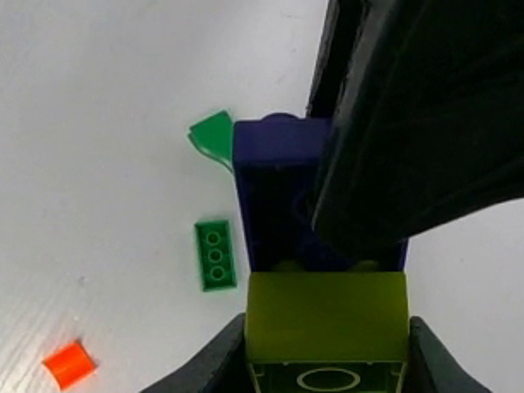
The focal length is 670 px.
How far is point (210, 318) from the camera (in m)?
0.31
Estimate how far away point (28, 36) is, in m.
0.30
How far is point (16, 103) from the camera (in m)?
0.29
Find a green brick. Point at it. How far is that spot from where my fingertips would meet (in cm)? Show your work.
Where the fingertips would meet: pixel (331, 328), depth ~ 14.9 cm
Green brick: pixel (214, 234), depth ~ 30.9 cm
Forward = object depth - fingertip depth = 30.9 - 14.9 = 16.0 cm
Right of the fingertips ~ -6.0 cm
Down from the fingertips ~ -2.4 cm
Straight-line distance = sqrt(forward**2 + right**2 + down**2) = sqrt(16.0**2 + (-6.0)**2 + (-2.4)**2) = 17.3 cm
